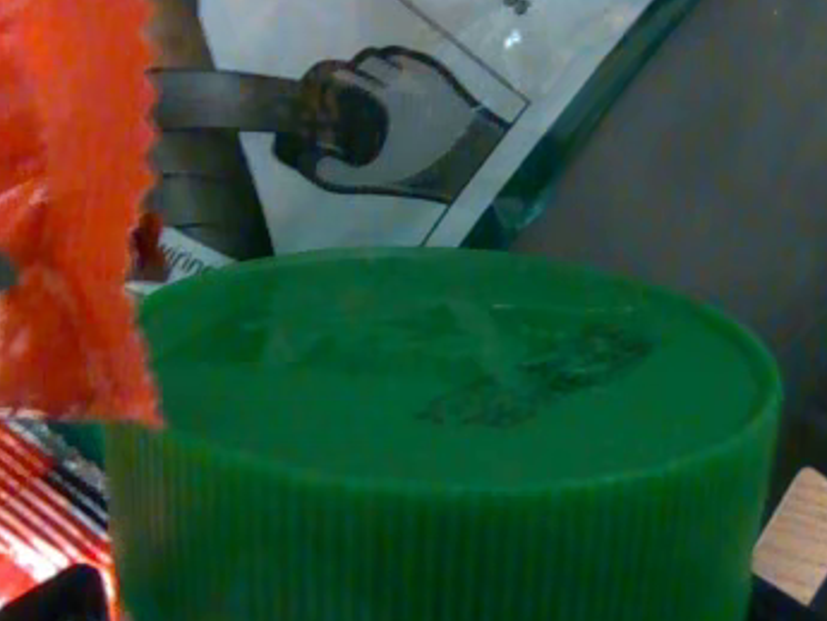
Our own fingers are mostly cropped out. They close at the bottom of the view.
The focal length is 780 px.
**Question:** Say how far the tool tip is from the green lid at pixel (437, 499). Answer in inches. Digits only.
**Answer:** 1.8

